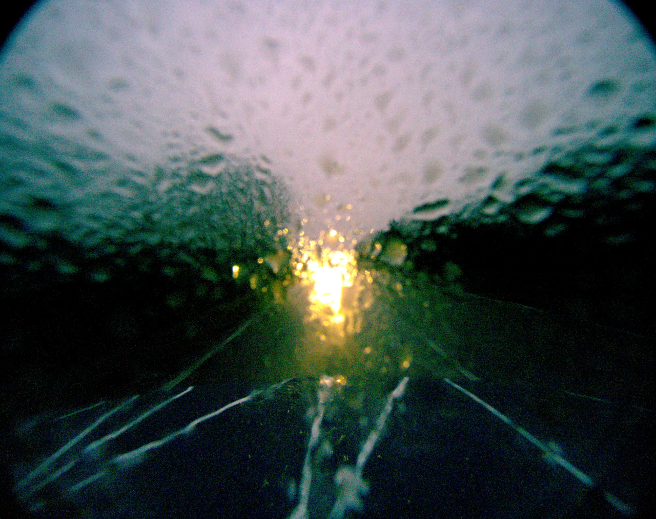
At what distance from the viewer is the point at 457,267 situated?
18037mm

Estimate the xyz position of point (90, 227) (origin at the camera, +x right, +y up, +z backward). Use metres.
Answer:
(-22.08, 3.16, -21.34)

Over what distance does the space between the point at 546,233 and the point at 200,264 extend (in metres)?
32.0

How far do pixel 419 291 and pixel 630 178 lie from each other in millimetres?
8209

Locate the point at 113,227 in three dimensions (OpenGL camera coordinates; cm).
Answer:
(-2129, 343, -2274)

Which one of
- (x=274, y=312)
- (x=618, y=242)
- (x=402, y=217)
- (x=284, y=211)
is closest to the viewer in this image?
(x=274, y=312)

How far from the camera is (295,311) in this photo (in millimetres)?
7717

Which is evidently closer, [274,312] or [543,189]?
[274,312]

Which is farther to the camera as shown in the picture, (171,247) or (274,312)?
(171,247)

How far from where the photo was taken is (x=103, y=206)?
82.2 feet

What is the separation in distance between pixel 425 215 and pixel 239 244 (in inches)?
1271

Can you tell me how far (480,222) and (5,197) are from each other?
3576 cm

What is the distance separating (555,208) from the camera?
42.3 ft

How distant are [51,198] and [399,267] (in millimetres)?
35339

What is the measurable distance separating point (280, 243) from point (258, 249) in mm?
3988

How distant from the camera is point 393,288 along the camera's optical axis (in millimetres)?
12621

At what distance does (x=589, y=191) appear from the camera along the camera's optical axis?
9.88 meters

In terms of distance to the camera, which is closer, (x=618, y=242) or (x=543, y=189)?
(x=618, y=242)

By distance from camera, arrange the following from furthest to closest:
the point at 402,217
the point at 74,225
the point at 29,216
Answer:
the point at 402,217 > the point at 74,225 > the point at 29,216

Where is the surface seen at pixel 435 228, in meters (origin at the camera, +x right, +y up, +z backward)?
(10.96, 3.50, -23.81)

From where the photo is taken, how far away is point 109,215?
25.4m

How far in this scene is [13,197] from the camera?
16.3m

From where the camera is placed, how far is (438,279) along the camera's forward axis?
1758 centimetres
